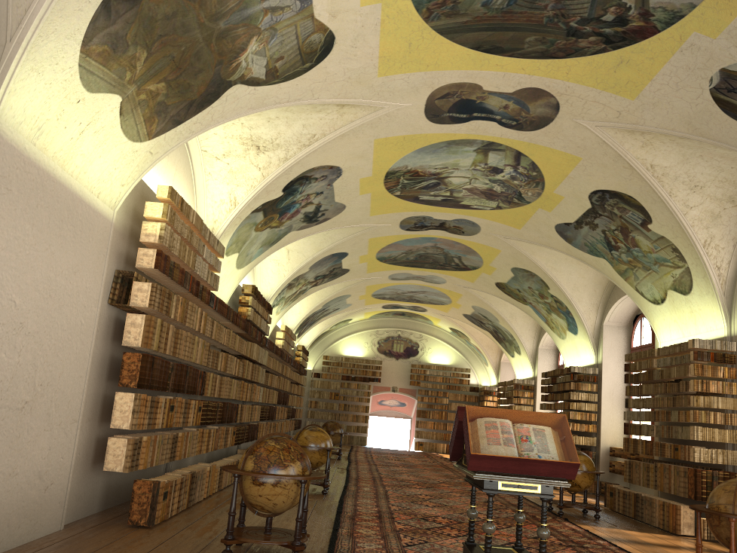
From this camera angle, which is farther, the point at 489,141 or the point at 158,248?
the point at 489,141

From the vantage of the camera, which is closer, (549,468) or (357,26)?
(549,468)

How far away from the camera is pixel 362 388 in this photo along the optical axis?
37597 mm

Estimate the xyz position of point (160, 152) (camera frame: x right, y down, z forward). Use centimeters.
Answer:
(-296, -177, 958)

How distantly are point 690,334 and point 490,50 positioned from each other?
347 inches

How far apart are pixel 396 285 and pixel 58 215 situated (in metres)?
22.6

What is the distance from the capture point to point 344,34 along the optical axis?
31.4ft

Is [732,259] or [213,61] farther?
[732,259]

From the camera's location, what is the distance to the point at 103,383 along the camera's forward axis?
31.5 ft

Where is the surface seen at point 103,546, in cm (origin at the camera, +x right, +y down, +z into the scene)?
(-305, 311, 768)

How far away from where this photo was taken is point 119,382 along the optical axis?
364 inches

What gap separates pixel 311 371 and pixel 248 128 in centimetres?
2737

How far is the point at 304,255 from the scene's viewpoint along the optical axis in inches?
823

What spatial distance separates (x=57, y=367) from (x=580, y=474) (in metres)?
10.9

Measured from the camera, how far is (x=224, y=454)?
18839 millimetres

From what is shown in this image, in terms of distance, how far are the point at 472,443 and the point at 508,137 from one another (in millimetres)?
7682

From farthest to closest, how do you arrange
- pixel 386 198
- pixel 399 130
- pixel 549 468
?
pixel 386 198 → pixel 399 130 → pixel 549 468

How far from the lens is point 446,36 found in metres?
10.1

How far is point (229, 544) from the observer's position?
7.58m

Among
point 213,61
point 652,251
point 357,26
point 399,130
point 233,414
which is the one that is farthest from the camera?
point 233,414

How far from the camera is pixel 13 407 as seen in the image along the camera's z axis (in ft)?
22.9

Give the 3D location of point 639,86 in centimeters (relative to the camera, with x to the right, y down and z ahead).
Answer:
(429, -301, 1059)

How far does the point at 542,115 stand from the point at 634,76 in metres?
2.16
